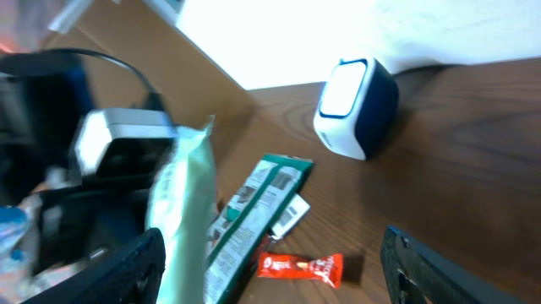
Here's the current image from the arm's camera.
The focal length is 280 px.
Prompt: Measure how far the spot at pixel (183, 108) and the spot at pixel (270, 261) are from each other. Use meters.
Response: 0.842 meters.

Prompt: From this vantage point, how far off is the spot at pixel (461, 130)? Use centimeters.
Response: 29.6 centimeters.

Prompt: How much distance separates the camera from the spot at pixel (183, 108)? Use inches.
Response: 42.4 inches.

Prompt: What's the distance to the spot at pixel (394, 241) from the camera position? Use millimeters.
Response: 86 millimeters.

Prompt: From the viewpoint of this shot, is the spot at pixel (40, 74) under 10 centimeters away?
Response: Nope.

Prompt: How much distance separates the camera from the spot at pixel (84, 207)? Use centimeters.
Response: 16.9 centimeters.

